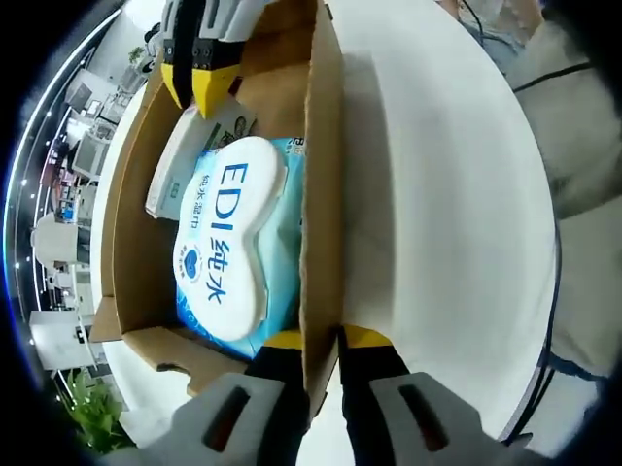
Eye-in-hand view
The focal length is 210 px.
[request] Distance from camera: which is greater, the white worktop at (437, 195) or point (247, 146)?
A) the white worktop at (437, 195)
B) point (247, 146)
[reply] A
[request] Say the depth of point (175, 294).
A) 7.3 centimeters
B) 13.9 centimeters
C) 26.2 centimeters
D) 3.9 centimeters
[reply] B
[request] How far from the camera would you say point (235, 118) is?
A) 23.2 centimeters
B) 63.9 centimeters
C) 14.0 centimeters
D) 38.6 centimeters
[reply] C
